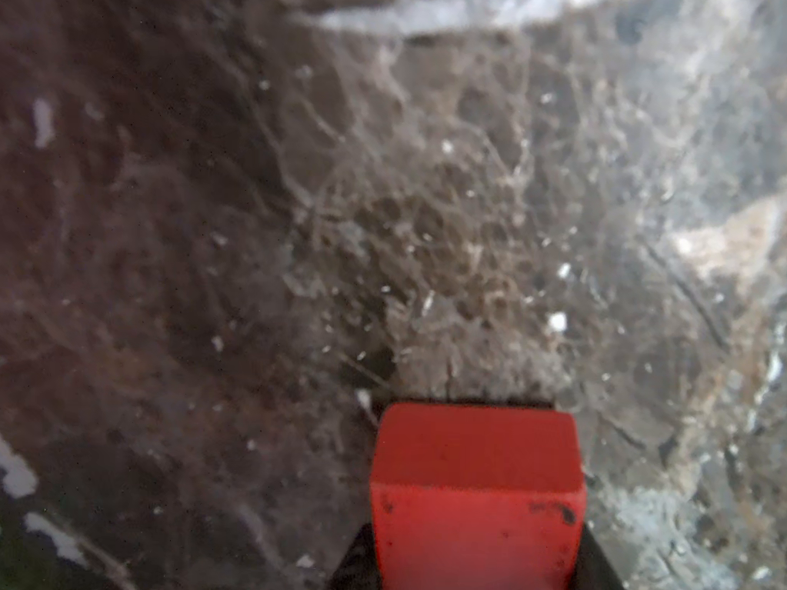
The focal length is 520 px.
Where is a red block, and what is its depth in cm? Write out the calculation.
Pixel: (477, 471)
Edge pixels: (377, 555), (572, 565)
Span in pixels = sqrt((572 - 377)^2 + (565 - 555)^2) = 195 px
Physical span: about 2.9 cm
Depth = focal length * physical span / span in pixels = 520 * 2.9 / 195 = 7.7 cm
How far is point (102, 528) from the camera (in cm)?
9.7
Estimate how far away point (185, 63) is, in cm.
6.2
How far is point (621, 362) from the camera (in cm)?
8.2
